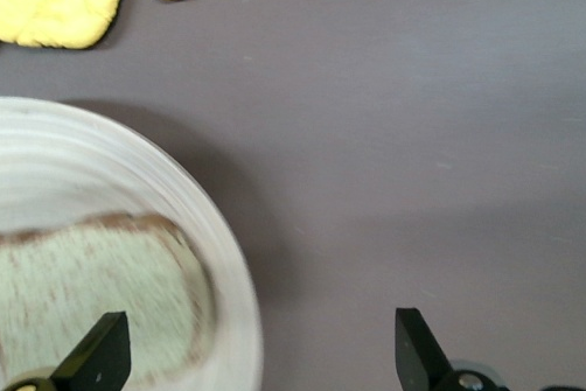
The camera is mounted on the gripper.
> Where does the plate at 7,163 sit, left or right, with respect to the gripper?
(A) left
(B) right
A
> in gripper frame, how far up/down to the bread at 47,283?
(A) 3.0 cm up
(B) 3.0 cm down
B
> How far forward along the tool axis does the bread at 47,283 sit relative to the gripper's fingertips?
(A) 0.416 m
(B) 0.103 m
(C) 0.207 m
B
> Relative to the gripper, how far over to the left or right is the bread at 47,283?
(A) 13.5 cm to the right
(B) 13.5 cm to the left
B
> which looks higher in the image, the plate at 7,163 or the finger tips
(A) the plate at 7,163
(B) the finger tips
A
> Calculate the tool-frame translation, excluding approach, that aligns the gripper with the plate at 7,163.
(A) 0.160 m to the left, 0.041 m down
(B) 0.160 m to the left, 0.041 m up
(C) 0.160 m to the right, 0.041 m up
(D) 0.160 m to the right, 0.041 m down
B
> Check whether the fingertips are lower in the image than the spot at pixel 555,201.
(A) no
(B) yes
B
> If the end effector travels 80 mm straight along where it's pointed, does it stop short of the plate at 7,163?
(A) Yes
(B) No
A
